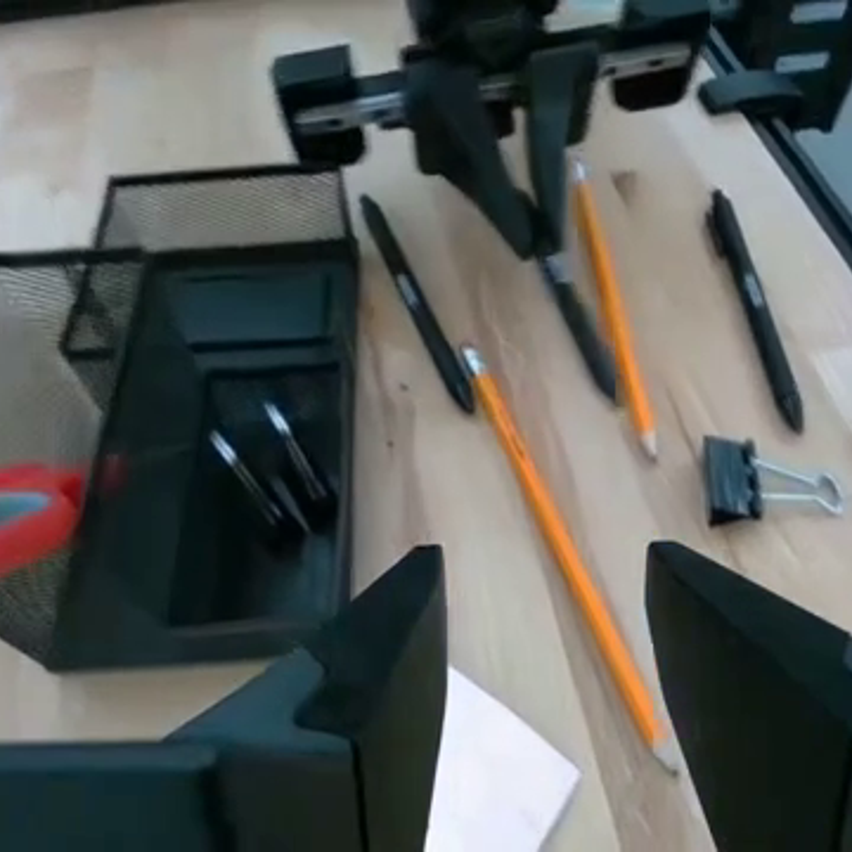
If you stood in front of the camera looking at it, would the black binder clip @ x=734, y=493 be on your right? no
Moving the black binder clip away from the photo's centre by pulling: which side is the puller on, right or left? right
